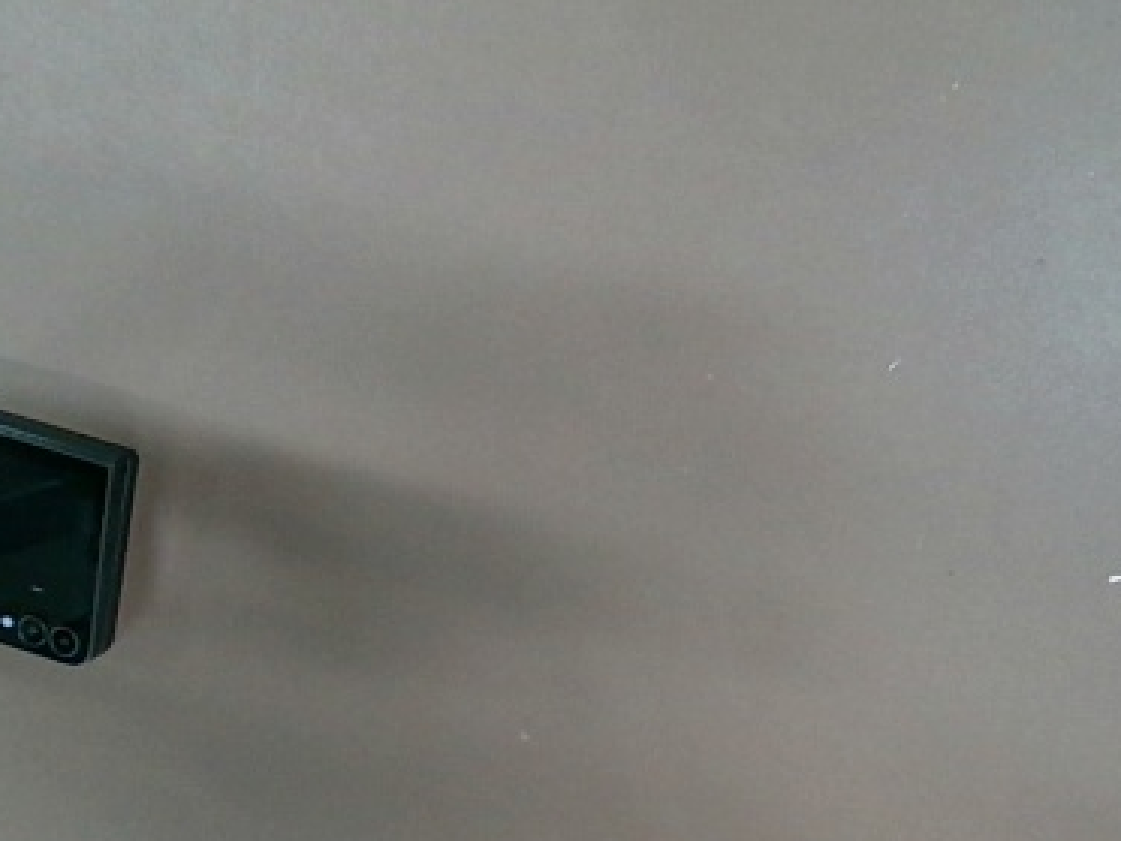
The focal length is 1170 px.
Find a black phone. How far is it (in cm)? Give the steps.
Position in the image: (31, 495)
Edge pixels: (7, 646), (39, 423)
Span in the image = √((39 − 7)² + (646 − 423)²) = 225 px
Physical span ≈ 8.6 cm
Distance from the camera = focal length × physical span ÷ span in the image = 1170 × 8.6 ÷ 225 = 44.7 cm
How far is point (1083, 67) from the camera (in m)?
0.34
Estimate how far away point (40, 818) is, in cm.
46.8
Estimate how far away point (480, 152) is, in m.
0.37
